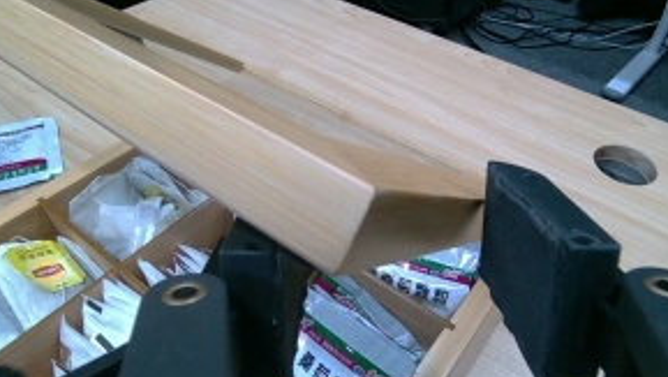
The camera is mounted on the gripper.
Pixel 33,151 closer than pixel 488,327?
no

What's the z-distance of pixel 414,313 from the camera in millimetres?
230 mm

In this picture, how far from the camera is pixel 377,98 in millimetres?
465 mm

